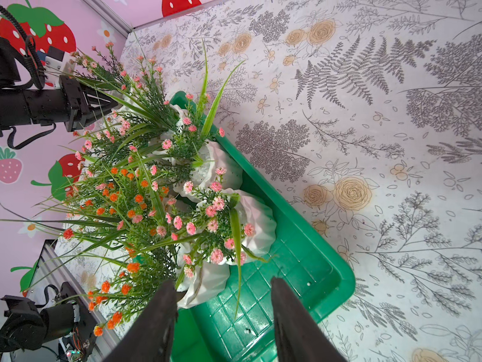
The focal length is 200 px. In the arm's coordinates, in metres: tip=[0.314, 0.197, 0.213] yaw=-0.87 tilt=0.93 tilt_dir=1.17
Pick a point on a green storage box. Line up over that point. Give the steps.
Green storage box: pixel (216, 337)
Spot straight below the gripper: (303, 268)
Offset right in the image: about -0.133 m
Offset up in the image: about -0.093 m
Image right, in the arm's axes = (cos(yaw), sin(yaw)) = (cos(-0.87), sin(-0.87)) = (0.645, -0.764)
Image up, in the arm's axes = (-sin(yaw), cos(yaw)) = (0.764, 0.645)
Move = offset right * image right + offset up * image up = -0.133 * (0.645, -0.764) + (-0.093) * (0.764, 0.645) = (-0.157, 0.042) m
Goal = tip + move = (0.314, 0.197) + (-0.157, 0.042) = (0.157, 0.239) m
Distance to move = sqrt((-0.157)^2 + 0.042^2) = 0.163 m
Lined up to begin with (within 0.02 m)? 0.163 >= 0.02, so no
